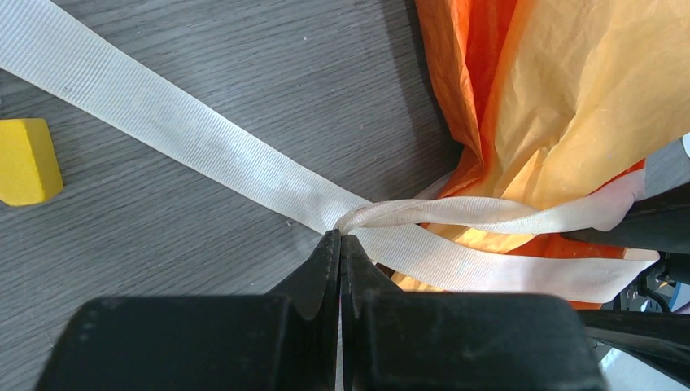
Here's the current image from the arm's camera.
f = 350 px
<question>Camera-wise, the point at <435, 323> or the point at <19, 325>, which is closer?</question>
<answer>The point at <435, 323>.</answer>
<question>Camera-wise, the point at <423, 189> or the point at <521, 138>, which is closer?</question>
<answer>The point at <521, 138>.</answer>
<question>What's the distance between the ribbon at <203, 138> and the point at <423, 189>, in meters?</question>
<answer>Approx. 0.124 m.</answer>
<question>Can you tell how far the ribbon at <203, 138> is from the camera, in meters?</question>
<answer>Approx. 0.145 m.</answer>
